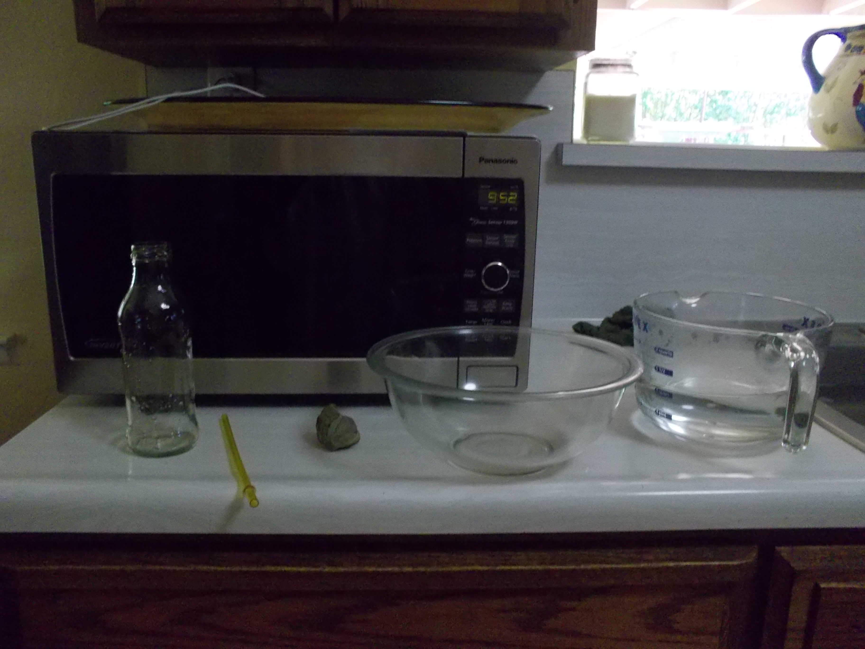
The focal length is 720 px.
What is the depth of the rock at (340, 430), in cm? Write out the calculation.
Edges: (332, 403), (332, 450)
Actual span ≈ 4.6 cm
Span in pixels = 450 - 403 = 47 px
Distance = focal length · actual span / span in pixels = 720 · 4.6 / 47 = 70.5 cm
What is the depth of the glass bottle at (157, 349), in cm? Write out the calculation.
Edges: (145, 243), (163, 456)
Actual span ≈ 20.4 cm
Span in pixels = √((163 - 145)² + (456 - 243)²) = 214 px
Distance = focal length · actual span / span in pixels = 720 · 20.4 / 214 = 68.6 cm
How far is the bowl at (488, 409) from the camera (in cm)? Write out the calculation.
Edges: (368, 363), (641, 363)
Actual span ≈ 26.4 cm
Span in pixels = 641 - 368 = 273 px
Distance = focal length · actual span / span in pixels = 720 · 26.4 / 273 = 69.6 cm
